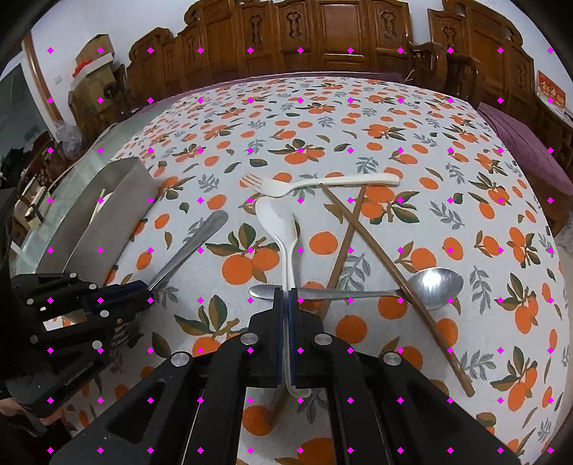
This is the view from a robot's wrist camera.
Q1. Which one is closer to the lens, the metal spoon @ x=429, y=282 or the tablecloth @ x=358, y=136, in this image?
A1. The metal spoon.

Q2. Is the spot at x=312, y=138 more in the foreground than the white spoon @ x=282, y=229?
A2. No.

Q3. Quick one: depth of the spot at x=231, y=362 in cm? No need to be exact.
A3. 7 cm.

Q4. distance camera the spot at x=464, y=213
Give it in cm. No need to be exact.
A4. 16 cm.

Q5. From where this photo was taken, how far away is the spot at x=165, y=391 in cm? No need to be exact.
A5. 5 cm.

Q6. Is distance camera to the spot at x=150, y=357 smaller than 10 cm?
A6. No.

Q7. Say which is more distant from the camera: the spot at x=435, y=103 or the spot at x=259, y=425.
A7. The spot at x=435, y=103.

